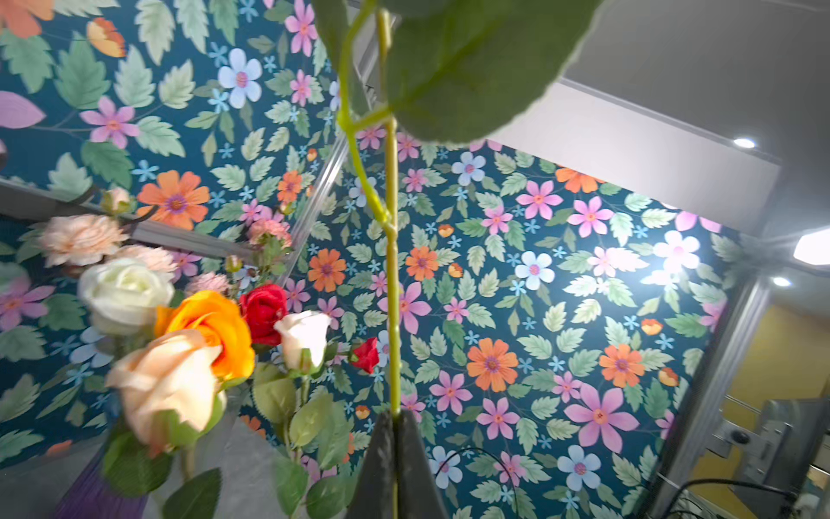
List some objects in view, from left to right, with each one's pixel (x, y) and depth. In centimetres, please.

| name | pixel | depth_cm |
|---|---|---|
| peach rose | [82, 239] | 33.1 |
| white rose | [122, 296] | 21.4 |
| peach rose | [160, 260] | 39.6 |
| white rose | [173, 372] | 15.3 |
| orange rose | [218, 318] | 23.0 |
| red rose | [264, 306] | 29.1 |
| pink carnation | [279, 229] | 66.6 |
| white rose | [308, 330] | 27.4 |
| red rose | [365, 357] | 52.2 |
| orange rose | [650, 327] | 64.7 |

